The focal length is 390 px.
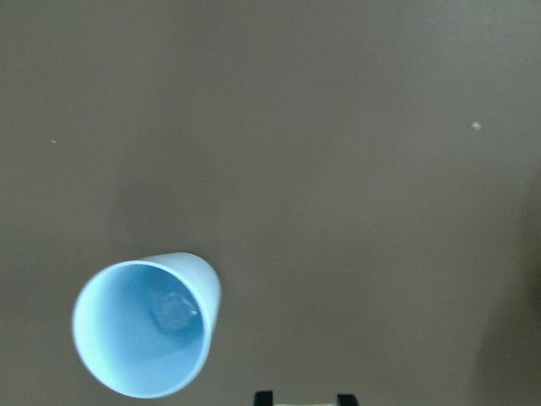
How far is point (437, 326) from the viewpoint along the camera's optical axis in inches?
10.42

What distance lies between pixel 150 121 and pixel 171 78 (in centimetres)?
3.4

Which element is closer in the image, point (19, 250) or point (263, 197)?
point (263, 197)

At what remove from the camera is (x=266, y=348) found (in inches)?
10.86

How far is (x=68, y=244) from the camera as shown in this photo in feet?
0.949

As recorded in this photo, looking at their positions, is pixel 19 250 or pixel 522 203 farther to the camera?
pixel 19 250

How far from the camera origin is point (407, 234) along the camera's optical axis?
0.867 ft

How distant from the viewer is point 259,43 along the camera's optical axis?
27.0 centimetres

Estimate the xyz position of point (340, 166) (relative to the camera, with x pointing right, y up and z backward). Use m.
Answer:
(0.047, 0.024, -0.267)

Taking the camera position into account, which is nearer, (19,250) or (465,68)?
(465,68)

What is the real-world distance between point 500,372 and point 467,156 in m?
0.146

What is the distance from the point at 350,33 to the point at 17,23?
0.799 ft

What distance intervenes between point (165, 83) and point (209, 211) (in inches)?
3.78

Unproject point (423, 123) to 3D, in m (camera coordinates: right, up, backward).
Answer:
(0.101, 0.052, -0.261)

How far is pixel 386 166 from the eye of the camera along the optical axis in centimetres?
26.4

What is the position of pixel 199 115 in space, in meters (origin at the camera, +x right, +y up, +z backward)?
(-0.051, 0.061, -0.276)

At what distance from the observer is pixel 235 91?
0.895 feet

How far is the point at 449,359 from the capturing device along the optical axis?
0.867 feet

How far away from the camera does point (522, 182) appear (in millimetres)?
256

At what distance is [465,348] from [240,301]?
15.6 centimetres

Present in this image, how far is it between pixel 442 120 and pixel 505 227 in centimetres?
8.2
